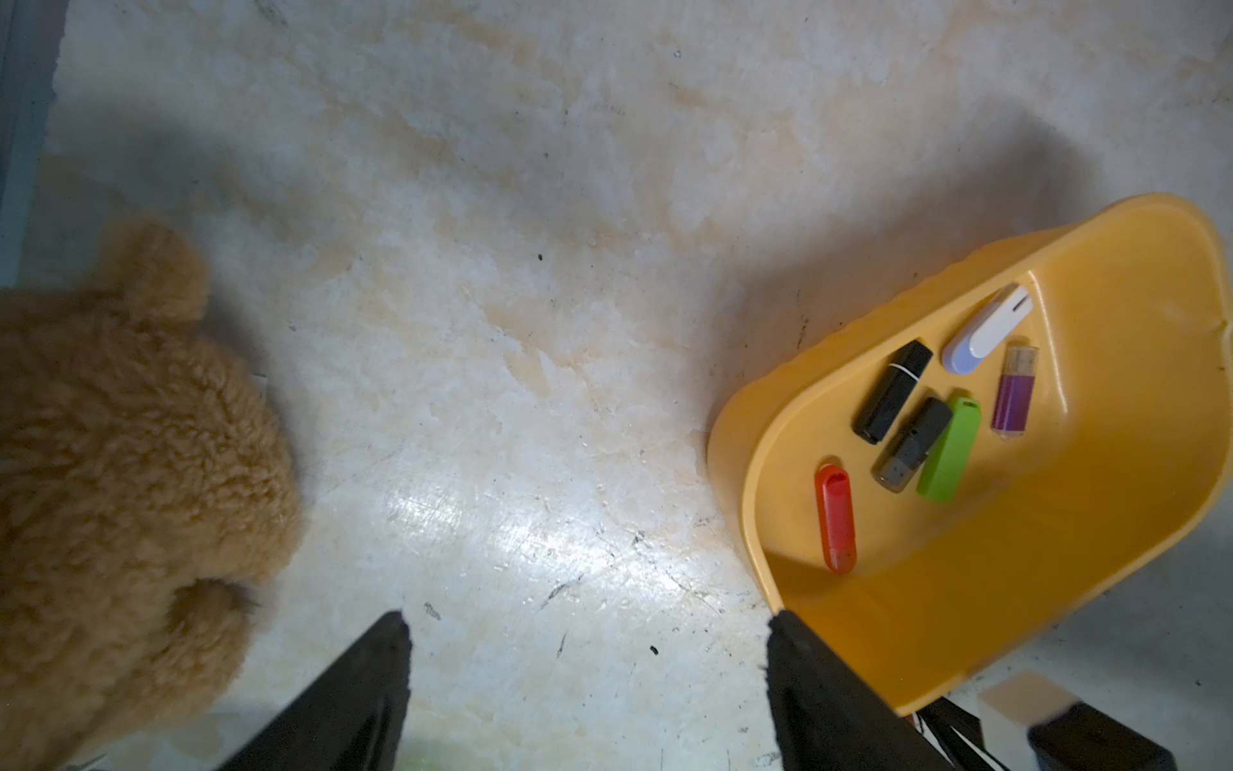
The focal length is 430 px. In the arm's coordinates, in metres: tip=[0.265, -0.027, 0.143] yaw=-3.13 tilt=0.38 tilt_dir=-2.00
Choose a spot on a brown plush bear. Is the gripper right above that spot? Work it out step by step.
Brown plush bear: at (121, 467)
Going straight down, the gripper lands at: (557, 457)
Gap right in the picture ≈ -0.137 m
Gap up in the picture ≈ 0.024 m (measured in the arm's xy plane; from this camera angle, the point appears below the landing spot)
Picture right, in the arm's axes = (cos(yaw), sin(yaw)) = (cos(-3.13), sin(-3.13)) = (-1.000, -0.012)
Picture up, in the arm's axes = (-sin(yaw), cos(yaw)) = (0.012, -1.000)
Move = gap right × picture right + gap up × picture up = -0.137 × (-1.000, -0.012) + 0.024 × (0.012, -1.000) = (0.137, -0.022) m
Goal = tip + move = (0.265, -0.027) + (0.137, -0.022) = (0.402, -0.049) m
Length of the move = √(0.137² + (-0.022)²) = 0.139 m
Lined up (within 0.02 m)? 0.139 ≥ 0.02, so no
